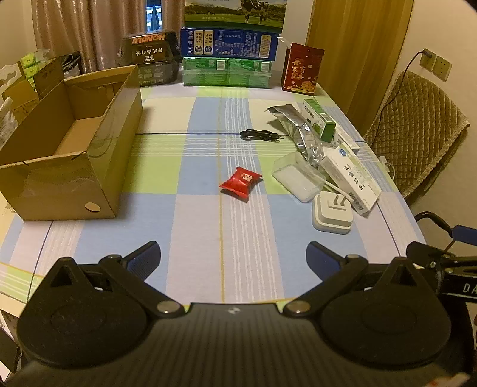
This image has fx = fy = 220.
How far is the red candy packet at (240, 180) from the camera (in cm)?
36.7
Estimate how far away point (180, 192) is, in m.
0.352
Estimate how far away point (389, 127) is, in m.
0.799
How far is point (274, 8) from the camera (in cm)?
44.4
